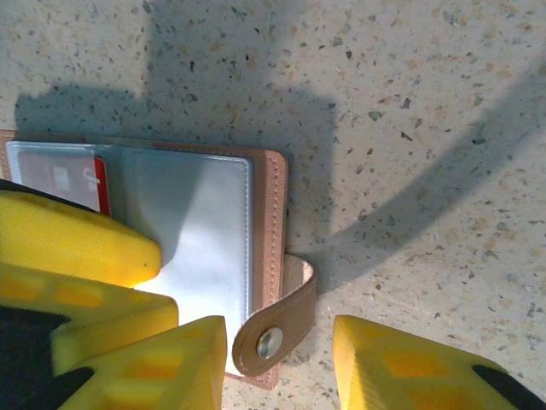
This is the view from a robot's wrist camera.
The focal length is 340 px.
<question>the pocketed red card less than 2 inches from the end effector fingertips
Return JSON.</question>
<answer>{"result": false}</answer>
